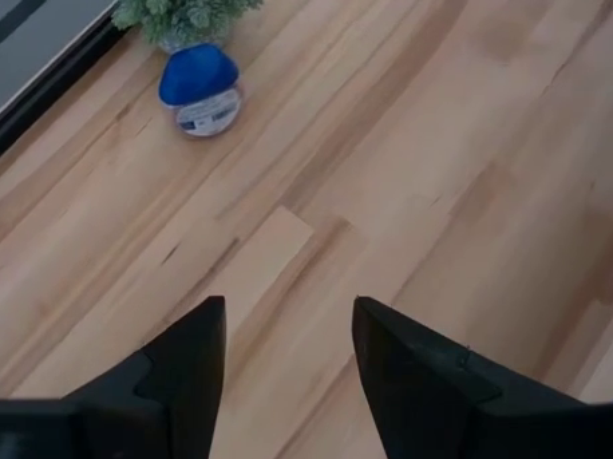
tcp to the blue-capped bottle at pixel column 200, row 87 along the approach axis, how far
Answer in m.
0.283 meters.

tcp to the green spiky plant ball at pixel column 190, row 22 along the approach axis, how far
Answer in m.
0.313 meters.

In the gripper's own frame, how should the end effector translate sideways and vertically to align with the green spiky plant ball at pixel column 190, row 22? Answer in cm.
6.6 centimeters left; 10.9 centimeters up.

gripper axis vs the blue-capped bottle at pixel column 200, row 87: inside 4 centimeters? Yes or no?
No.

